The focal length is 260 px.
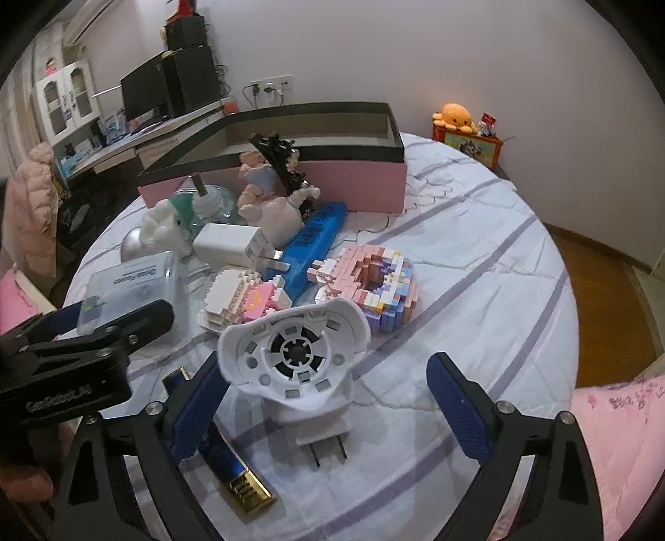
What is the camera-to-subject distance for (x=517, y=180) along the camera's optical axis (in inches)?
43.60

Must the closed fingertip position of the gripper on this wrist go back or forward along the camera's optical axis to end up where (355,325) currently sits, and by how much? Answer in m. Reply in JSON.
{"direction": "back", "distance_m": 0.034}

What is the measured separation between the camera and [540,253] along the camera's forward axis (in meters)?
0.167

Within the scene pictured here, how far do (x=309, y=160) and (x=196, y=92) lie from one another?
51.69 inches

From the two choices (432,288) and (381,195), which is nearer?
(432,288)

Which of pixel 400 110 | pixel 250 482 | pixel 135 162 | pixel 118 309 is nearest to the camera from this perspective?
pixel 250 482

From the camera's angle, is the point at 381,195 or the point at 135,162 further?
the point at 135,162

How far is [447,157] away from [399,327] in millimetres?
275

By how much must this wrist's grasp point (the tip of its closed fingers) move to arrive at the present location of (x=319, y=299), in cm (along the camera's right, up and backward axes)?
(-0.6, 2.9, -1.2)

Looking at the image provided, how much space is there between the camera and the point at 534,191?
1106mm

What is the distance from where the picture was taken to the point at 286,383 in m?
0.094

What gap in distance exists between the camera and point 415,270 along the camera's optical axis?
0.542ft

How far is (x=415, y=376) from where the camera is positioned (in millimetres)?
119

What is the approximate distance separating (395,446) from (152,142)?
1369 millimetres

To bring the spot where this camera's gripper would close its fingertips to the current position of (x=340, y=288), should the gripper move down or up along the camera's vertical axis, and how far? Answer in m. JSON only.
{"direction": "up", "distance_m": 0.035}

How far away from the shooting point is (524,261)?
0.533 feet

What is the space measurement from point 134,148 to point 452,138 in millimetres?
1540

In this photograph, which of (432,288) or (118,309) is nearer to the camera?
(118,309)

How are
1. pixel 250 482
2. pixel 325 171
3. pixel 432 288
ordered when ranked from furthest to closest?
pixel 325 171, pixel 432 288, pixel 250 482

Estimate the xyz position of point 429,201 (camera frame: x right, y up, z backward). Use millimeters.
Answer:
(96, 79, -219)

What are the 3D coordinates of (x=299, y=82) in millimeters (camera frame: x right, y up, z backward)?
(-150, 1062, -1030)

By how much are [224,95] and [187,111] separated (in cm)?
29.7

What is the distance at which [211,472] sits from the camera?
3.58 inches

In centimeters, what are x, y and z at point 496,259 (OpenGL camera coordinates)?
(13.0, 2.0, -16.5)

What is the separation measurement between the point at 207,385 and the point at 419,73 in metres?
1.410

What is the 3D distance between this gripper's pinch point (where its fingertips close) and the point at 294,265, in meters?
0.063

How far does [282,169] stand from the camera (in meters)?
0.165
